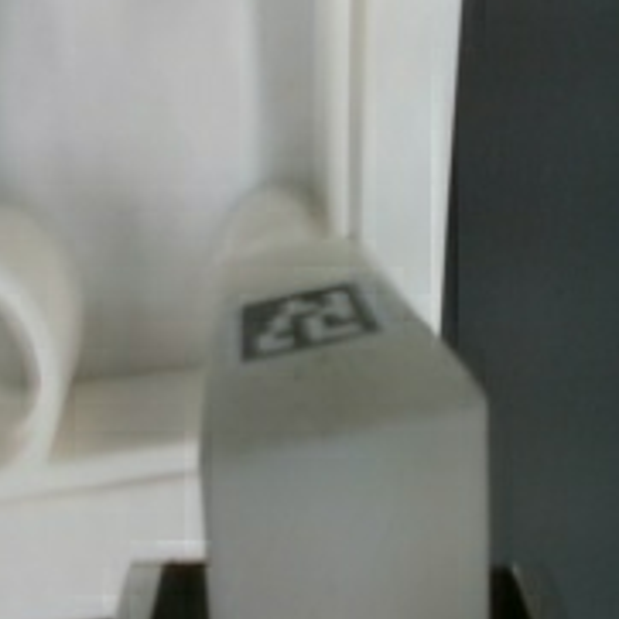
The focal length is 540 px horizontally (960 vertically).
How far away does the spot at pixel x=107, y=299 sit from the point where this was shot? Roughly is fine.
0.15m from the camera.
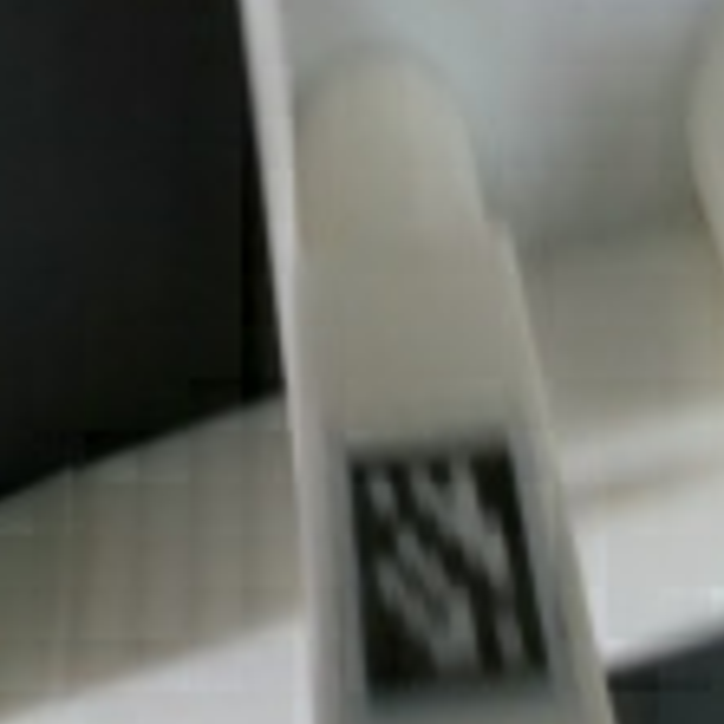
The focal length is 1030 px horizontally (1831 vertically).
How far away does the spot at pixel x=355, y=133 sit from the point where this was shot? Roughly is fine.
0.16m from the camera.
